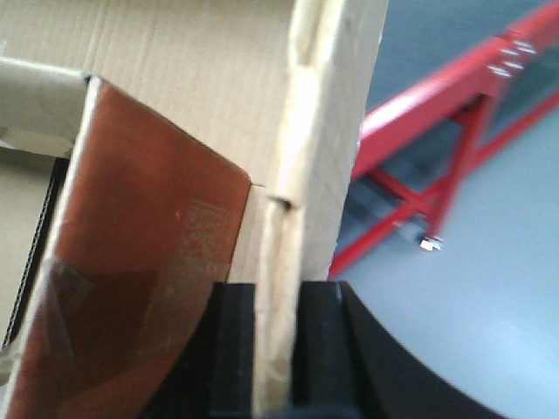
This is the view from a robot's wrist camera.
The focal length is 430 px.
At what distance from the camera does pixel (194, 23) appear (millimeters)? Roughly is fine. 288 mm
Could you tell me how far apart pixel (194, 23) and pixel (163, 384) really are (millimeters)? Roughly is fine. 262 mm
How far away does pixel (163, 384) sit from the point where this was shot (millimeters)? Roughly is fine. 75 mm
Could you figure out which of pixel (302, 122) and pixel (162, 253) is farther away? pixel (162, 253)
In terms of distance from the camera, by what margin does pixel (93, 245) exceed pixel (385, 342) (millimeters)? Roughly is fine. 32 mm
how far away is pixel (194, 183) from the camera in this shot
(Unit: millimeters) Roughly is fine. 167 mm
